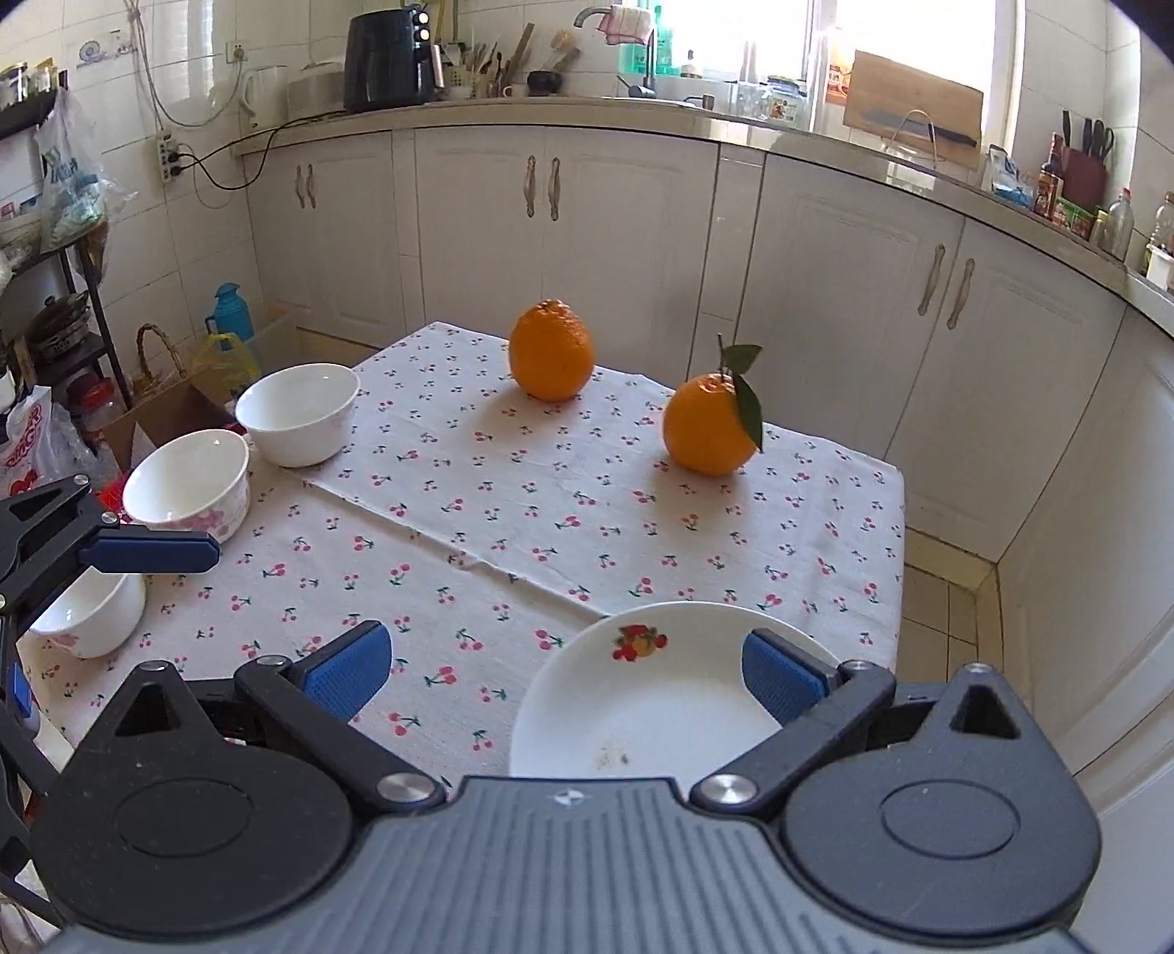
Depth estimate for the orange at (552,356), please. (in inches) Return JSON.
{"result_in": 18.7}
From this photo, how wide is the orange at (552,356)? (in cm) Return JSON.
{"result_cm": 8.4}
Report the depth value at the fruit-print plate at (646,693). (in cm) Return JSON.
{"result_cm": 28.3}
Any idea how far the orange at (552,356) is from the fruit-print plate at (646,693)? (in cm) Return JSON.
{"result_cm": 30.8}
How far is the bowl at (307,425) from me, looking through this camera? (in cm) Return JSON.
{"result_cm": 37.9}
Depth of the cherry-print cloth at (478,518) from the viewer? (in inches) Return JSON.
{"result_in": 15.4}
